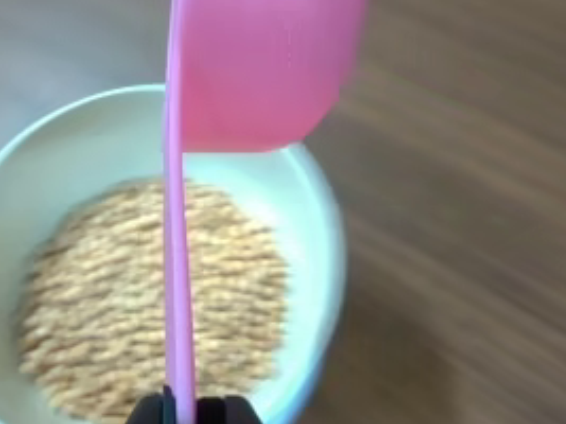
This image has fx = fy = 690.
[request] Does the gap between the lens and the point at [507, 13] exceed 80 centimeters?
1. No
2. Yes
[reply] 1. No
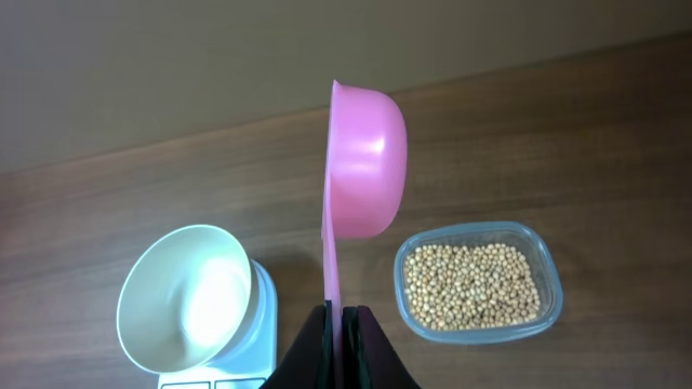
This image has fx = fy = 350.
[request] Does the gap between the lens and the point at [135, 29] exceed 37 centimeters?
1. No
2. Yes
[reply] 2. Yes
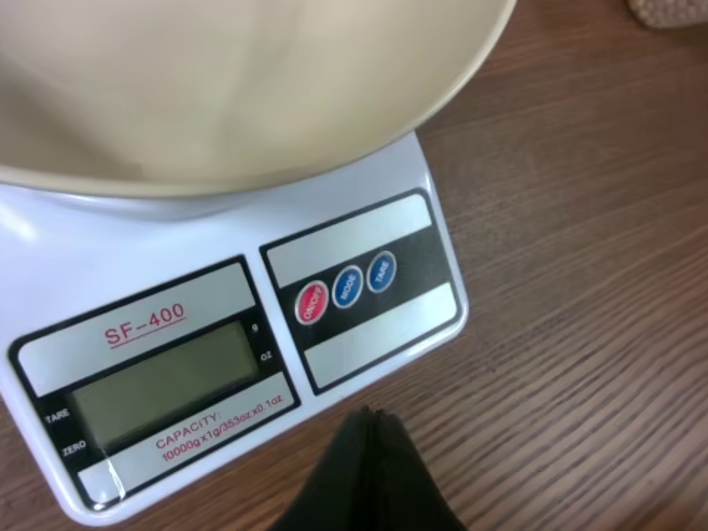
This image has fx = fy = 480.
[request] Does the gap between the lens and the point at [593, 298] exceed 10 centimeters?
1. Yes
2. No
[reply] 1. Yes
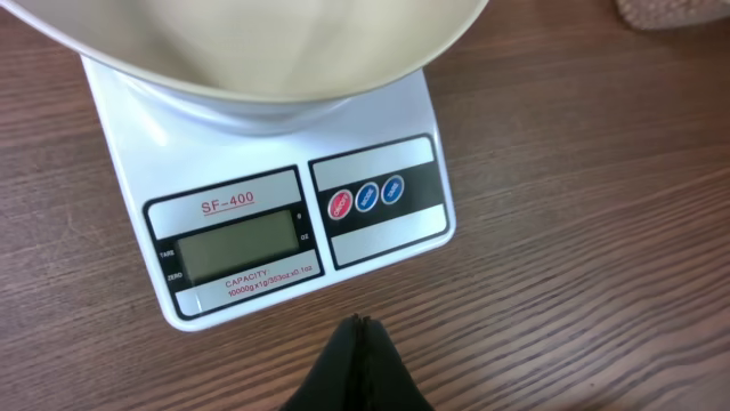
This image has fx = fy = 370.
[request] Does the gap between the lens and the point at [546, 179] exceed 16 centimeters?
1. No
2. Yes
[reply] 2. Yes
